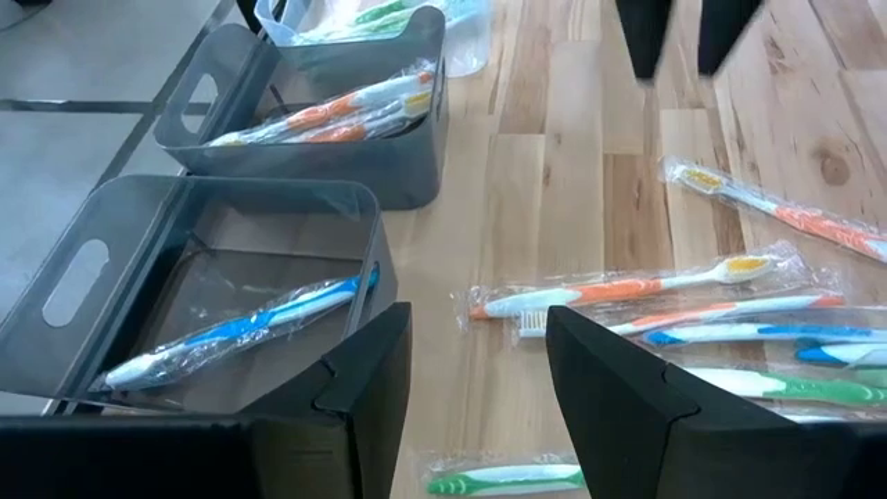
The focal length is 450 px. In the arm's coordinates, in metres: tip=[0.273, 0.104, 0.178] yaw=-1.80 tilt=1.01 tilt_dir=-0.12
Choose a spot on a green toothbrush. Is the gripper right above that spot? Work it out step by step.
Green toothbrush: pixel (528, 478)
Spot straight below the gripper: (522, 472)
Error right in the picture ≈ 0.004 m
Error up in the picture ≈ -0.003 m
Picture right, in the arm's axes = (cos(yaw), sin(yaw)) = (cos(-1.80), sin(-1.80)) = (-0.227, -0.974)
Picture up, in the arm's axes = (-sin(yaw), cos(yaw)) = (0.974, -0.227)
Move = error right × picture right + error up × picture up = 0.004 × (-0.227, -0.974) + (-0.003) × (0.974, -0.227) = (-0.004, -0.003) m
Goal = tip + move = (0.273, 0.104) + (-0.004, -0.003) = (0.269, 0.101) m
Distance to move = √((-0.004)² + (-0.003)²) = 0.005 m
Lined up (within 0.02 m)? 0.005 < 0.02, so yes
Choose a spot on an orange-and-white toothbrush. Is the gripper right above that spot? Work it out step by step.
Orange-and-white toothbrush: pixel (738, 269)
Spot straight below the gripper: (522, 472)
Error right in the picture ≈ 0.143 m
Error up in the picture ≈ 0.105 m
Picture right, in the arm's axes = (cos(yaw), sin(yaw)) = (cos(-1.80), sin(-1.80)) = (-0.227, -0.974)
Picture up, in the arm's axes = (-sin(yaw), cos(yaw)) = (0.974, -0.227)
Move = error right × picture right + error up × picture up = 0.143 × (-0.227, -0.974) + 0.105 × (0.974, -0.227) = (0.070, -0.163) m
Goal = tip + move = (0.273, 0.104) + (0.070, -0.163) = (0.343, -0.059) m
Distance to move = √(0.070² + (-0.163)²) = 0.177 m
Lined up (within 0.02 m)? 0.177 ≥ 0.02, so no
